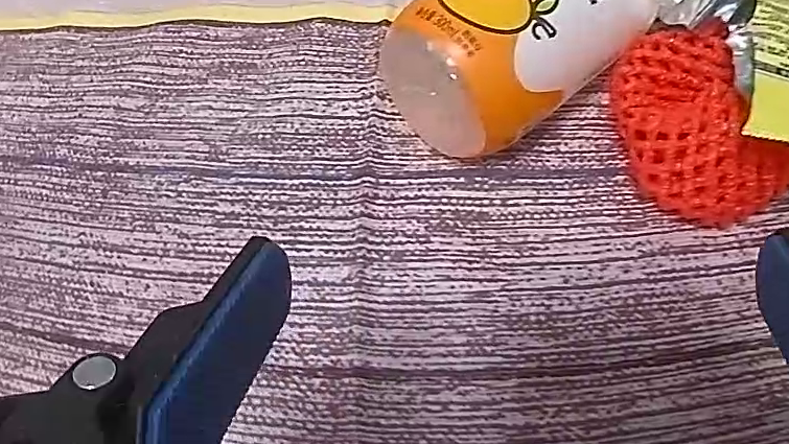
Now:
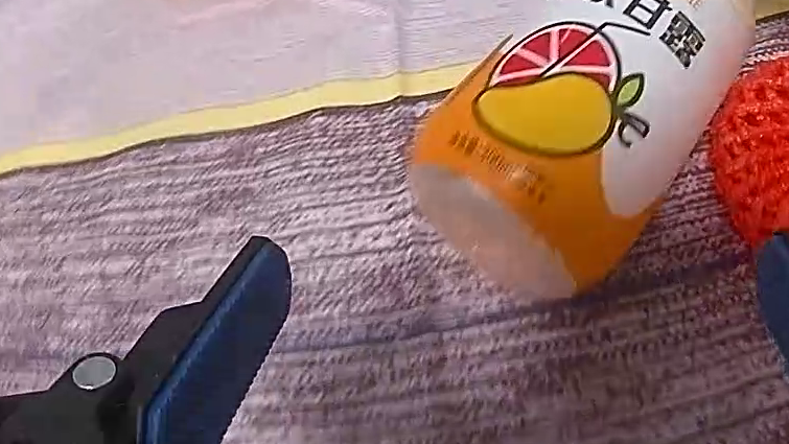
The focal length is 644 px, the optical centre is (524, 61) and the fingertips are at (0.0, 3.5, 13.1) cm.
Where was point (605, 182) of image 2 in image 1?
[517, 57]
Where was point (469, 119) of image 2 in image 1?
[432, 1]
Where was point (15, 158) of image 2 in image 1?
[56, 18]
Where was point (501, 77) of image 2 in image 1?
out of view
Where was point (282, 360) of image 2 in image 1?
[251, 181]
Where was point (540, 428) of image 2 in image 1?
[439, 257]
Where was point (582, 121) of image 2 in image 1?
[508, 13]
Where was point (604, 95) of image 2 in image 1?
[527, 2]
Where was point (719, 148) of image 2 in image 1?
[616, 77]
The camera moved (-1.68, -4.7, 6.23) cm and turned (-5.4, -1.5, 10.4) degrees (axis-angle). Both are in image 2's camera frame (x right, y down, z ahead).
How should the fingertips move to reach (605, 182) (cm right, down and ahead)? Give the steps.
Same point in image 1: (517, 57)
Lens distortion: small
Without the rotation = (517, 57) rotated by (5.4, 1.5, -10.4) degrees = (528, -4)
Shift in y = -4 - 182 = -186 px
Pixels from centre = -4 - 61 = -65 px
Depth = (focal length * move down - pixels from centre * move ahead) / shift = (644 * (-4.7) - (-65) * 6.23) / (-186) = (-3026.8 - (-404.95)) / (-186) = -2621.85 / (-186) = 14.1 cm
Right of the camera = (x - centre x) * depth / focal length = (605 - 524) * 14.1 / 644 = 1.8 cm
Down from the camera = (y - centre y) * depth / focal length = (182 - 61) * 14.1 / 644 = 2.6 cm
Offset = (right, down, depth) - fingertips = (1.8, 2.6, 14.1) - (0.0, 3.5, 13.1) = (1.8, -0.9, 1.0) cm
Is that point where the fingertips would close? maybe
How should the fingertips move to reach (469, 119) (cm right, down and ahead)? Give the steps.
Same point in image 1: (432, 1)
Lens distortion: small
Without the rotation = (432, 1) rotated by (5.4, 1.5, -10.4) degrees = (433, -44)
Shift in y = -44 - 119 = -163 px
Pixels from centre = -44 - 61 = -105 px
Depth = (focal length * move down - pixels from centre * move ahead) / shift = (644 * (-4.7) - (-105) * 6.23) / (-163) = (-3026.8 - (-654.15)) / (-163) = -2372.65 / (-163) = 14.6 cm
Right of the camera = (x - centre x) * depth / focal length = (469 - 524) * 14.6 / 644 = -1.2 cm
Down from the camera = (y - centre y) * depth / focal length = (119 - 61) * 14.6 / 644 = 1.3 cm
Offset = (right, down, depth) - fingertips = (-1.2, 1.3, 14.6) - (0.0, 3.5, 13.1) = (-1.2, -2.2, 1.5) cm
Is that point where the fingertips would close? no
